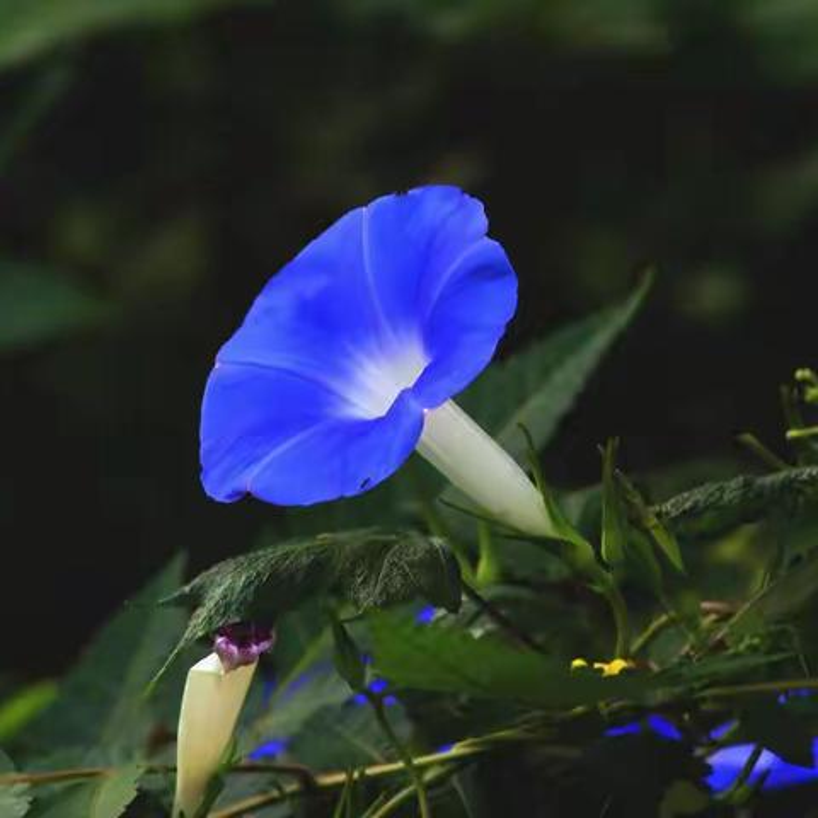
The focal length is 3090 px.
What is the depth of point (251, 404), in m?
0.55
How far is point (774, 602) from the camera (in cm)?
52.6
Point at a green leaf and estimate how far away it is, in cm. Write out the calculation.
Position in the image: (321, 573)
Endpoints: (164, 600), (454, 559)
Size in pixels = √((454 - 164)² + (600 - 559)²) = 293 px
Actual size ≈ 4.9 cm
Depth = focal length × actual size / size in pixels = 3090 × 4.9 / 293 = 51.7 cm
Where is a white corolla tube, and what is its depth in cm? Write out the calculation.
Position in the image: (483, 469)
Endpoints: (426, 414), (551, 535)
Size in pixels = √((551 - 426)² + (535 - 414)²) = 174 px
Actual size ≈ 3.1 cm
Depth = focal length × actual size / size in pixels = 3090 × 3.1 / 174 = 55.1 cm
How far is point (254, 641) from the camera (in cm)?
53.4
